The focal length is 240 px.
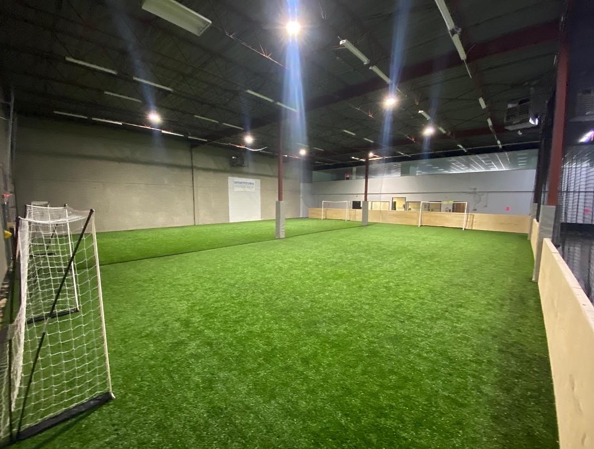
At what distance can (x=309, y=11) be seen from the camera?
4465mm

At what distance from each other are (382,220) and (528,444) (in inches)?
614

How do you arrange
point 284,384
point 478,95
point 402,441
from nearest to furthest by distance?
point 402,441, point 284,384, point 478,95

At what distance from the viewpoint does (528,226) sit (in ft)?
35.0

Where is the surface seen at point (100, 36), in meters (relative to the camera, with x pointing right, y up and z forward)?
(-4.16, 3.99, 5.19)

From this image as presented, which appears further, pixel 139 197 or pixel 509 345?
pixel 139 197

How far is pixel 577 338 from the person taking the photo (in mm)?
1312

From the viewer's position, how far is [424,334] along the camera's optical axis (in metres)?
2.64

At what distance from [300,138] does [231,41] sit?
25.9 ft

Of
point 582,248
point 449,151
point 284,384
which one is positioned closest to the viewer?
point 284,384

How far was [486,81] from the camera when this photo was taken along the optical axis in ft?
22.7

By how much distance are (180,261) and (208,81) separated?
5204mm

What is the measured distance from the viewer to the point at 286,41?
17.3 feet

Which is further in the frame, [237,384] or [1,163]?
[1,163]

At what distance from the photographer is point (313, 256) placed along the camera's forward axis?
6.34 metres

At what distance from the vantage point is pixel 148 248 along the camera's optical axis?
7410 millimetres

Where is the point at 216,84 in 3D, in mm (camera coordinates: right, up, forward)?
(-2398, 4170, 7266)

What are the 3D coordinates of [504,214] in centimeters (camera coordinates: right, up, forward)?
(1100, 51, 1299)

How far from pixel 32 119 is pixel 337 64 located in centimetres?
1172

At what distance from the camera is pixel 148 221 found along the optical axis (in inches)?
499

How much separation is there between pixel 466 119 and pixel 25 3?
13002mm

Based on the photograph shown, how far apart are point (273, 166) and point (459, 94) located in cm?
1283

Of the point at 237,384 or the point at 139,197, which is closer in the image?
the point at 237,384
